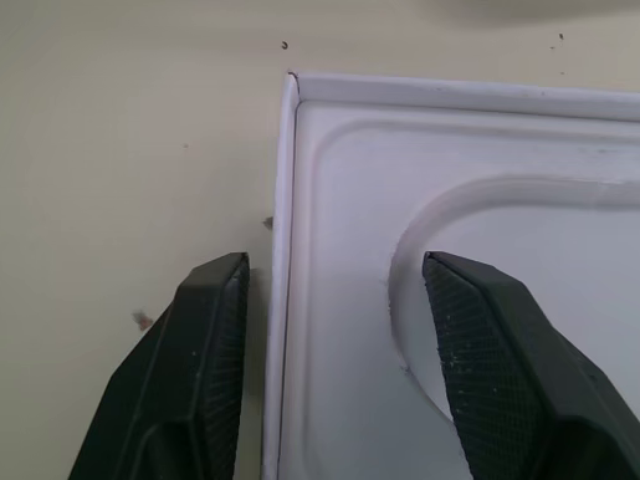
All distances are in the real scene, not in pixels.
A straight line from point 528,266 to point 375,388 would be 4.7cm long.
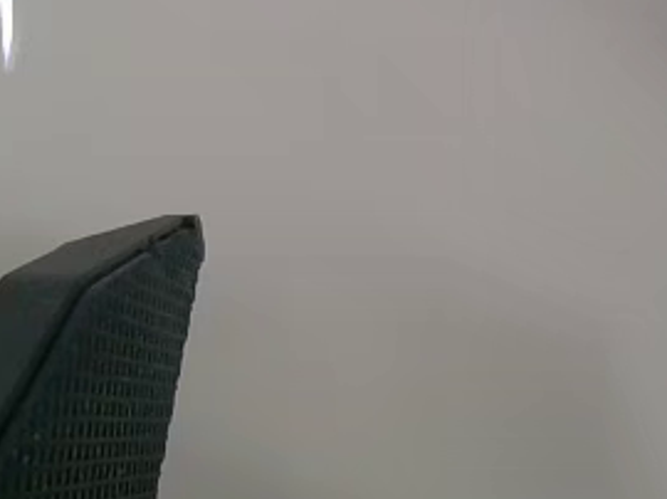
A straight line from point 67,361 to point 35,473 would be 0.8cm long.
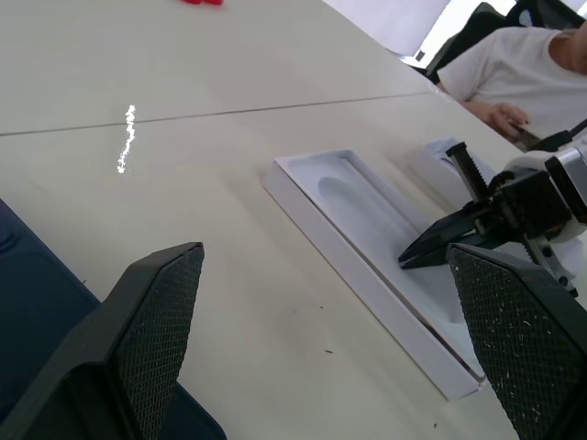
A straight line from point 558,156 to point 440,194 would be 18.2cm long.
